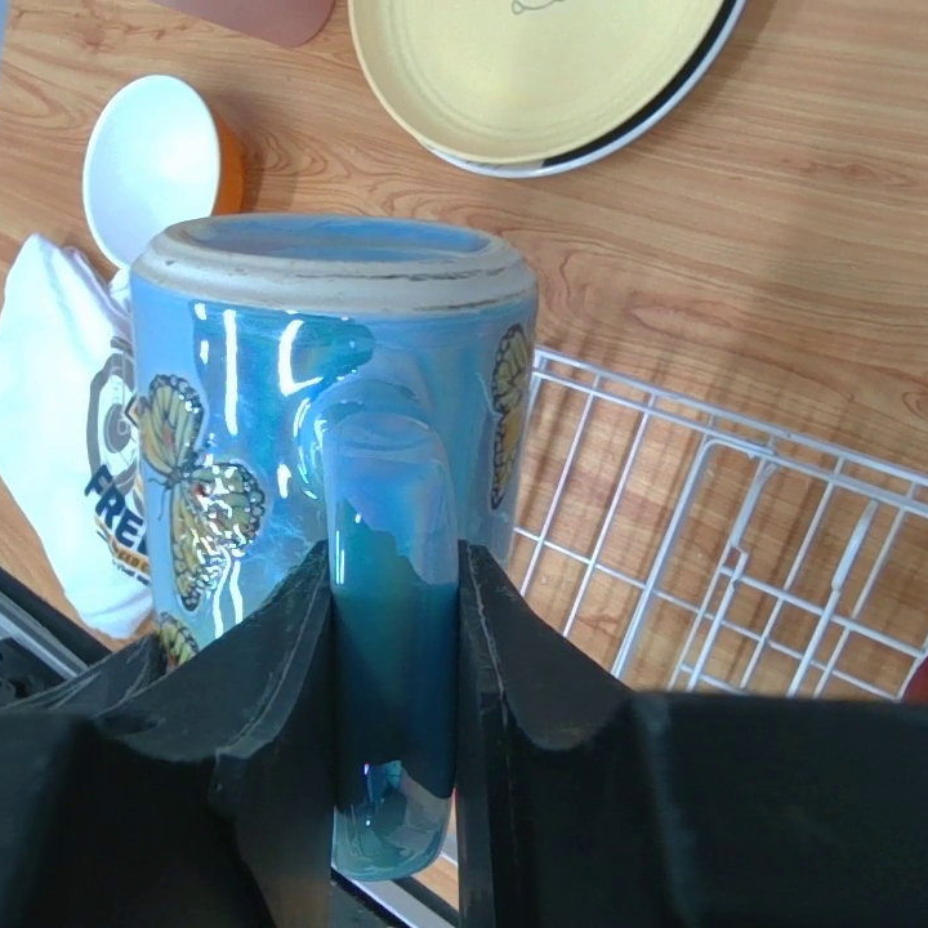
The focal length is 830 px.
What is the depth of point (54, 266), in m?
0.60
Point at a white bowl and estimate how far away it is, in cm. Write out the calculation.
Position in the image: (151, 178)
Edges: (84, 203), (214, 119)
Size in pixels = sqrt((214 - 84)^2 + (203 - 119)^2) = 155 px
Real size: about 10.0 cm
Depth = focal length * real size / size in pixels = 830 * 10.0 / 155 = 53.5 cm
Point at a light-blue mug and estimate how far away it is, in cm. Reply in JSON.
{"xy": [334, 326], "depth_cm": 13.7}
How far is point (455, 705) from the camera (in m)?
0.12
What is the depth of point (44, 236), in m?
0.60
